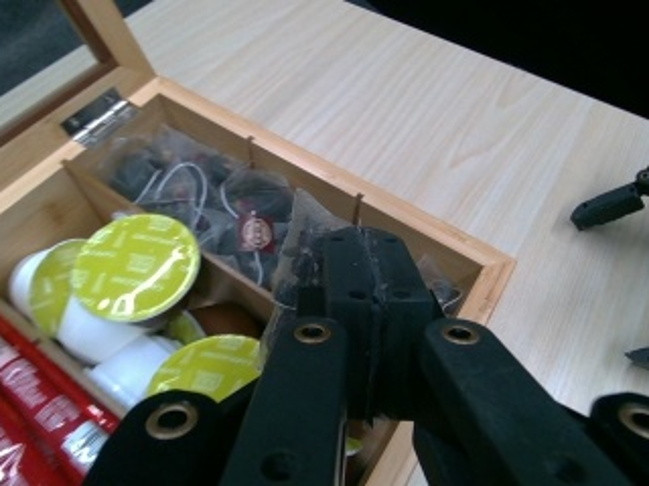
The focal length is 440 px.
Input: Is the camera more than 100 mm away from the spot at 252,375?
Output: yes
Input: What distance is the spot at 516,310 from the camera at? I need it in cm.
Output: 27.5 cm
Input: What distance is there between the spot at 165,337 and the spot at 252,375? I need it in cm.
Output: 6.1 cm
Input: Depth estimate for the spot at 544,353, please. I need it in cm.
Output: 26.1 cm
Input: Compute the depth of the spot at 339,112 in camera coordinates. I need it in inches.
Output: 14.4 in
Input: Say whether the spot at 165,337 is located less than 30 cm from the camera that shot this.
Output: yes
